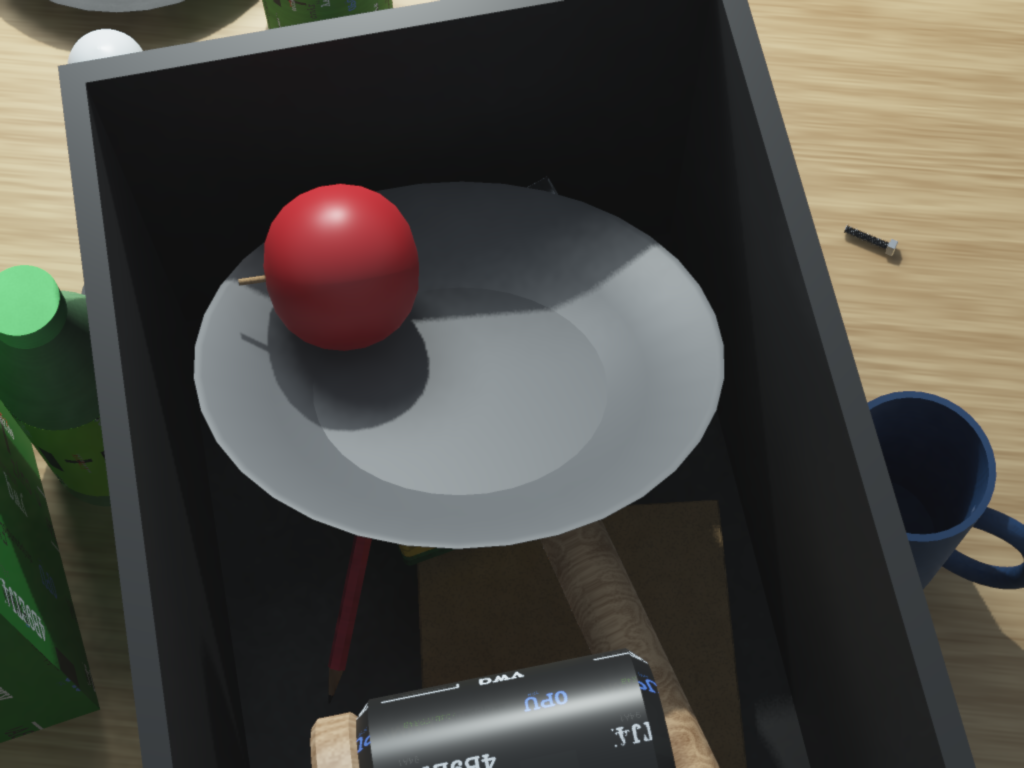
The bottle at pixel column 52, row 378 and the bolt at pixel column 872, row 239: which one is nearer to the camera?
Answer: the bottle
Is it point column 982, row 456 or point column 797, row 112 that's farther from the camera?
Answer: point column 797, row 112
depth from camera for the plate at pixel column 477, row 380
A rough figure will do. Spell it out.
Answer: six hundred eighty-eight millimetres
Find the distance between point column 516, row 655 and the camera. A rough figure will do. Spell it out.
Answer: seven hundred forty millimetres
Is point column 120, row 657 or point column 154, row 629 the nearer one?
Answer: point column 154, row 629
